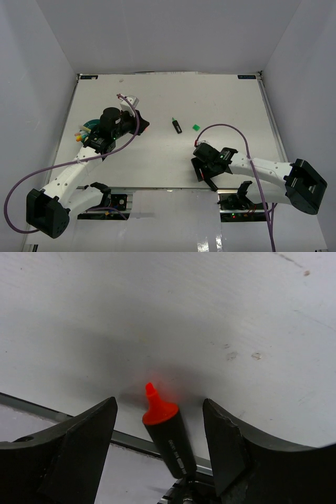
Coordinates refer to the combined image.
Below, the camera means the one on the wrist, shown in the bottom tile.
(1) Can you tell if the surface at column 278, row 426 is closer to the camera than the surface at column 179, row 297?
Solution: No.
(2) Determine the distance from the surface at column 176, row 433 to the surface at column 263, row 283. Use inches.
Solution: 4.2
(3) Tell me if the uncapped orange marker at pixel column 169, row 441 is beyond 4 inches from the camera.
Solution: Yes.
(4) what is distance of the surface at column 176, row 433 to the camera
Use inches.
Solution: 5.8
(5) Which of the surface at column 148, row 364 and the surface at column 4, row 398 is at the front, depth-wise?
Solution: surface at column 148, row 364
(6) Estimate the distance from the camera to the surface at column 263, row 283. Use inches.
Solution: 4.1
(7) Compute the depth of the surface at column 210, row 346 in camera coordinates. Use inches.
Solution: 5.0
